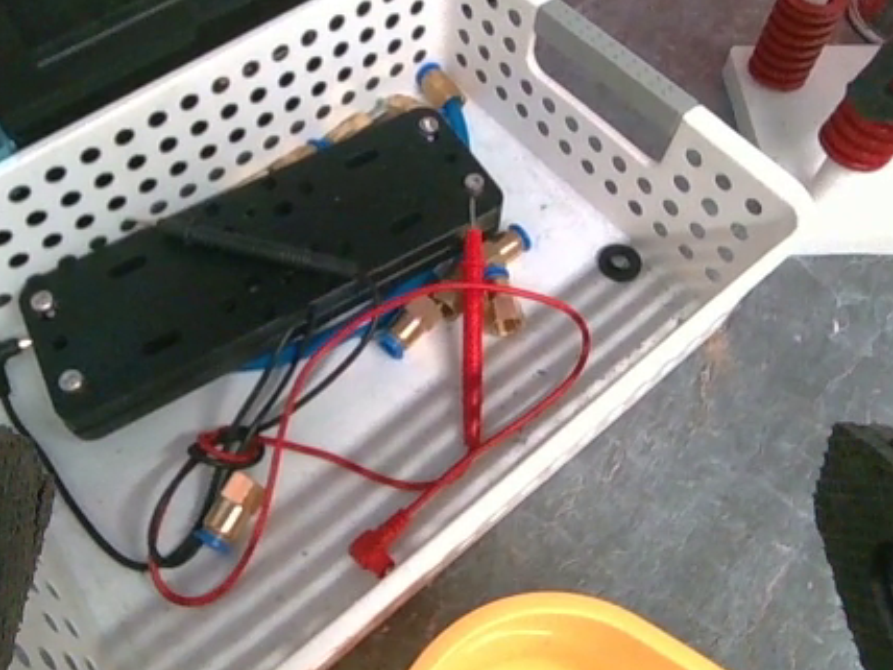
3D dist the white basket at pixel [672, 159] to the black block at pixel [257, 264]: 7.0 inches.
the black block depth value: 13.5 inches.
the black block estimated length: 7.9 inches.
